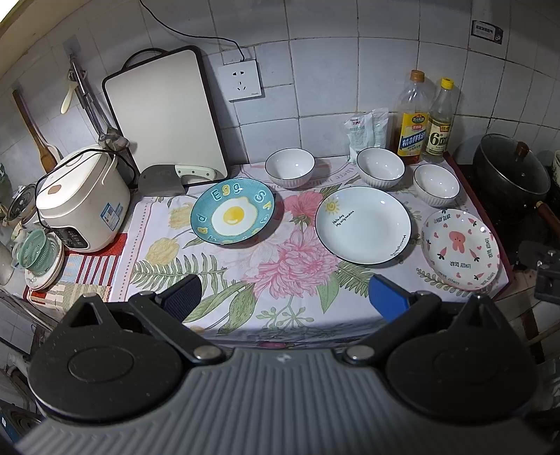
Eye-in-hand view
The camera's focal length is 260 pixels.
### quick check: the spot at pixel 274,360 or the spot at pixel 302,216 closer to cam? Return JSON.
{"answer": "spot at pixel 274,360"}

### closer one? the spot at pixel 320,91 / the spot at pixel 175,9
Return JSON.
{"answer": "spot at pixel 175,9"}

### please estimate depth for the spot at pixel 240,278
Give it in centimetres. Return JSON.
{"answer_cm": 51.0}

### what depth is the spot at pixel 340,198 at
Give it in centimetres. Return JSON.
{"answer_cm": 58.0}

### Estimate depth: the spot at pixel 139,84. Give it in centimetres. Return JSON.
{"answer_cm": 47.6}

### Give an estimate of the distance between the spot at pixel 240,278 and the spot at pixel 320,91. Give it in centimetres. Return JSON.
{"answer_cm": 45.5}

